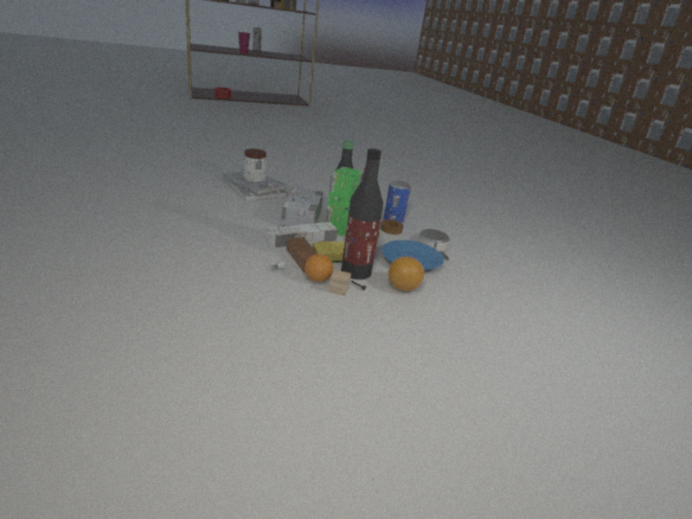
depth of the box near (302,207): 129 cm.
line length the book near (255,186) to pixel (365,195): 59 cm.
true distance the box near (302,207) to pixel (397,263): 37 cm.
the book near (255,186) depth: 149 cm.
pixel (365,195) camera depth: 101 cm.
more distant: pixel (397,263) or pixel (343,207): Pixel (343,207).
estimated depth of pixel (339,217): 129 cm.
straight-line distance pixel (234,494) to pixel (343,207): 82 cm.
